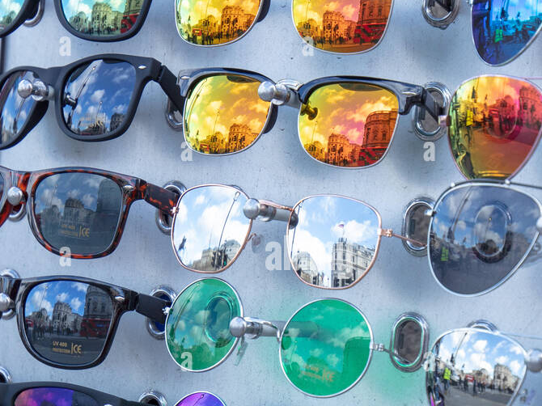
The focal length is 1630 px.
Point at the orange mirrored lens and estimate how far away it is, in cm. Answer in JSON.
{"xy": [494, 125], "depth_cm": 76.6}
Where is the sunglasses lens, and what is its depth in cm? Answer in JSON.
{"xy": [480, 237], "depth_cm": 76.3}
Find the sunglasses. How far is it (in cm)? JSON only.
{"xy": [319, 107], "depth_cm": 82.6}
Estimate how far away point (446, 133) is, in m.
0.805
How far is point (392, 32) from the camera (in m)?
0.829
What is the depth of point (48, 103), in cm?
93.0
